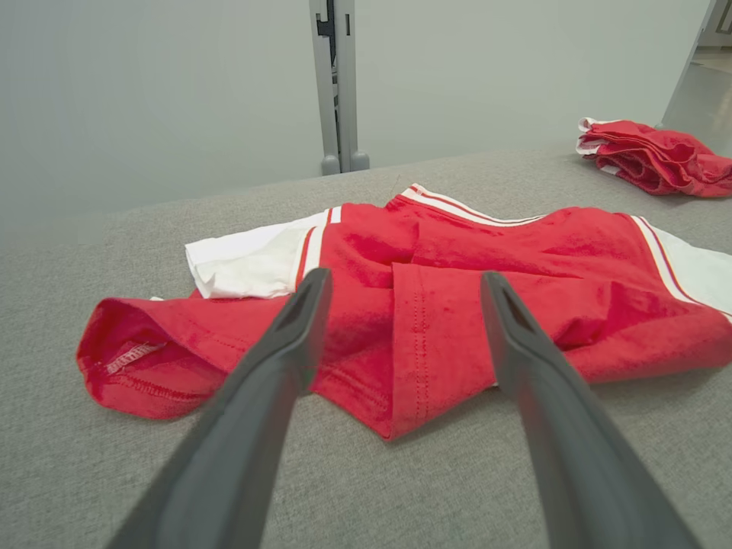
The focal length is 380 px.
Prompt: Can you tell me which is farther away, the spot at <560, 80> or the spot at <691, 230>?
Response: the spot at <560, 80>

Prompt: Can you tell me which is farther away, the spot at <567, 130> or the spot at <85, 306>?
Response: the spot at <567, 130>

Prompt: Can you tell me which is farther away, the spot at <424, 249> or the spot at <295, 104>?
Response: the spot at <295, 104>

Prompt: From where this photo was taken, how far away is the spot at <316, 248>? (Unit: cm) A rough figure will do.
Response: 24 cm

